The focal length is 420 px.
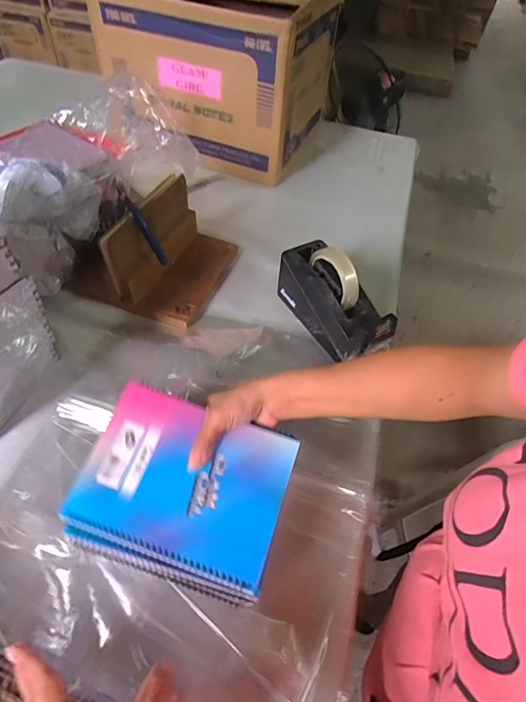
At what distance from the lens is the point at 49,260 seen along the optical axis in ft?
2.06

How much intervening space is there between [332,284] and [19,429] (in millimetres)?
447

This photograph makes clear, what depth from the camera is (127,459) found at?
16.74 inches

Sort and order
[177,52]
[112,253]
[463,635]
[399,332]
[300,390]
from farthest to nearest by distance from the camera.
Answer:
1. [399,332]
2. [177,52]
3. [112,253]
4. [300,390]
5. [463,635]

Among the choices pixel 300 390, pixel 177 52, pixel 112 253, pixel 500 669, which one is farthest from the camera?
pixel 177 52

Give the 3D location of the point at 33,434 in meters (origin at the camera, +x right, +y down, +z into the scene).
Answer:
(-0.281, 0.102, 0.509)

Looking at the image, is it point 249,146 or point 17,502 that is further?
point 249,146

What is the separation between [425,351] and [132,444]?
30.6 centimetres

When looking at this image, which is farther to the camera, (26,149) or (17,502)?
(26,149)

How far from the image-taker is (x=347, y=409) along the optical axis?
0.42 meters

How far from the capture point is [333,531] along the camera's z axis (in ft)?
1.52

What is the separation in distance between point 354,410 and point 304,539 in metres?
0.16

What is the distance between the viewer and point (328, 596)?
42.9cm

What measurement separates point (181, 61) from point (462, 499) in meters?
0.86

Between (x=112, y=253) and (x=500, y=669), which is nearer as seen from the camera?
(x=500, y=669)

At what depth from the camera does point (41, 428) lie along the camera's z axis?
0.51 metres

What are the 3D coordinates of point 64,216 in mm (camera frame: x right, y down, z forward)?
(-299, -202, 628)

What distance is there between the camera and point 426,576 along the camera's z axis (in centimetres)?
39.9

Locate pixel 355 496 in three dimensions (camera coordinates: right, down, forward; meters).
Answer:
(0.106, 0.168, 0.482)

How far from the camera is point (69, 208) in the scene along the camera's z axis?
2.037 ft

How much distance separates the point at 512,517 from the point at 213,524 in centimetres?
26.2

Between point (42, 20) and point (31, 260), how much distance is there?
5.476ft

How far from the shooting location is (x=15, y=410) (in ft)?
1.69
